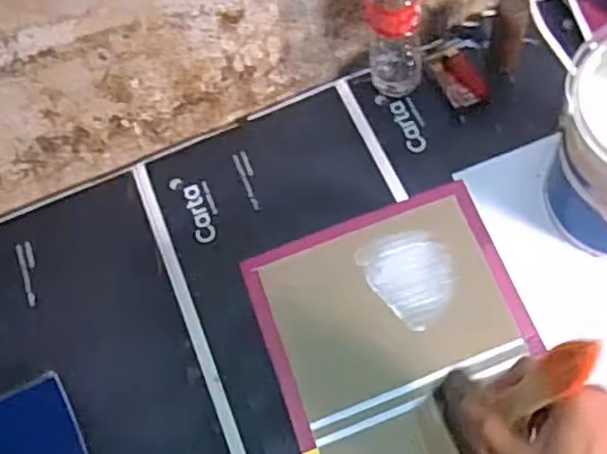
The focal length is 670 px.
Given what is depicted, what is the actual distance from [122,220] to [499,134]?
0.493 meters

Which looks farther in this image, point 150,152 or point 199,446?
point 150,152

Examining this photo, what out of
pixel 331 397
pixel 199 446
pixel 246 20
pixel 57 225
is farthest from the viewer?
pixel 57 225

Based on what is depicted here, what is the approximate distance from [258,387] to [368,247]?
0.217m

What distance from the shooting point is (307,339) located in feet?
2.075

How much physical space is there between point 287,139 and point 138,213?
0.210 m

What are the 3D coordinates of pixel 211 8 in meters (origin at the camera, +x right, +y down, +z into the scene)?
(-0.102, -0.244, 0.767)

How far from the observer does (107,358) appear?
78.9 centimetres

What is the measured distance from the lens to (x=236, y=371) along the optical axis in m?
0.753

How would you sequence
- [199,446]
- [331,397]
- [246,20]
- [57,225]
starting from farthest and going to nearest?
[57,225], [246,20], [199,446], [331,397]

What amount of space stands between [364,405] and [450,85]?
0.448 metres

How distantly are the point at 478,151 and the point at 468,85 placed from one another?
0.084 metres

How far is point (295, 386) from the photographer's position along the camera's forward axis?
0.604 m

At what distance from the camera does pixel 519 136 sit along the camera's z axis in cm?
84.5

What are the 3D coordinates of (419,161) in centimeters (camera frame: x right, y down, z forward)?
(14.7, -8.3, 83.7)

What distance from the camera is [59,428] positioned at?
742 millimetres

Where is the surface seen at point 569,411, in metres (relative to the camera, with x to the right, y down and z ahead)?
(0.166, 0.116, 0.403)

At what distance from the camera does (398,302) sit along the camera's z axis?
24.42 inches

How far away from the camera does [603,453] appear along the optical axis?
0.392 m

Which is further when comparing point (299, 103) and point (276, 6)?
point (299, 103)

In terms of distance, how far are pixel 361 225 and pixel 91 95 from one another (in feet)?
1.225

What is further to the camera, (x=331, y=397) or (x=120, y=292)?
(x=120, y=292)

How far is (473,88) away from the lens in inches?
32.92
